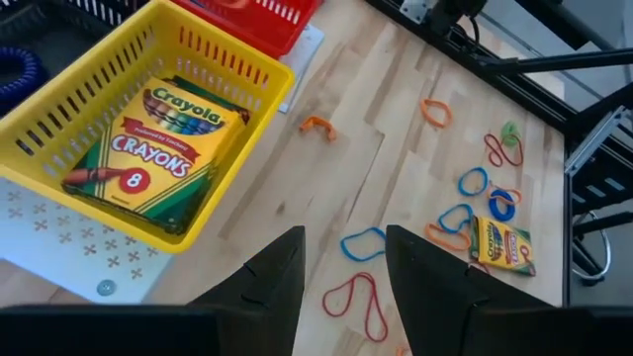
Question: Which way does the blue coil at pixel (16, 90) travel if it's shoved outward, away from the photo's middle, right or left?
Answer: Left

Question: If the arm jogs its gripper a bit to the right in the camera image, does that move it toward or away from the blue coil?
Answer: Away from

